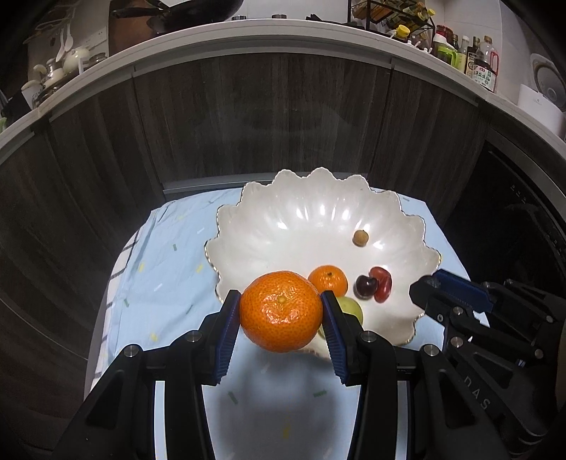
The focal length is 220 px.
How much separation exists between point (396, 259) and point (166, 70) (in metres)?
0.57

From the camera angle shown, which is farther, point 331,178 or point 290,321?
point 331,178

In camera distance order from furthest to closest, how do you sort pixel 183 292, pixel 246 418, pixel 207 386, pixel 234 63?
pixel 234 63
pixel 183 292
pixel 207 386
pixel 246 418

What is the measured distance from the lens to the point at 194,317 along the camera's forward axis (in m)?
0.23

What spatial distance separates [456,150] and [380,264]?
57.2 centimetres

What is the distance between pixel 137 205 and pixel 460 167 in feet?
3.55

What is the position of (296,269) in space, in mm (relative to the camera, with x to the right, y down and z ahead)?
(22, 39, 287)

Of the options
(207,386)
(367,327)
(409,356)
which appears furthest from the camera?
(367,327)

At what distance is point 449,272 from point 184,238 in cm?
34.2

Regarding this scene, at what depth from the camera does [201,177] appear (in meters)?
0.53

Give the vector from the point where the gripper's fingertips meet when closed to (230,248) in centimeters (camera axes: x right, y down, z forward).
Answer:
(-6.0, -2.5, 13.0)

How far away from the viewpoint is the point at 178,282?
267 mm

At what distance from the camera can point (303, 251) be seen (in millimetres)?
309

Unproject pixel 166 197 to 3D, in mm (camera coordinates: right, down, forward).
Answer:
(-328, -125, 558)

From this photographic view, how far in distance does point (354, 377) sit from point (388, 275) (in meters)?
0.22

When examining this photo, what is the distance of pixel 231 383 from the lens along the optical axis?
189 mm

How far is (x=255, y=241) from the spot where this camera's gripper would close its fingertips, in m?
0.18

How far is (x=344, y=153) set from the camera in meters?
0.52

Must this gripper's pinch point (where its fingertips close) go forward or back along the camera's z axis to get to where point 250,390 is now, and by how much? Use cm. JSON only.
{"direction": "forward", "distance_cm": 5.5}

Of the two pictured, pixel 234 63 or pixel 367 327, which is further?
pixel 234 63

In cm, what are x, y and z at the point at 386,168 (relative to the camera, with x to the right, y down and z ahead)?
(30.7, -20.9, 55.2)

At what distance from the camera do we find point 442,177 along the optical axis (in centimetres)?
57.4

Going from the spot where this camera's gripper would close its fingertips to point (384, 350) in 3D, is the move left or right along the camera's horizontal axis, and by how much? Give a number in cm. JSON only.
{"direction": "right", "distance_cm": 3.7}

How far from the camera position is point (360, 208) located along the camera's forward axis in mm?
328

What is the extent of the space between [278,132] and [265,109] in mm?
66

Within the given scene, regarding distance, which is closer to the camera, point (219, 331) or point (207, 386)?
point (219, 331)

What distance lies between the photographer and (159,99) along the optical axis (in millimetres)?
359
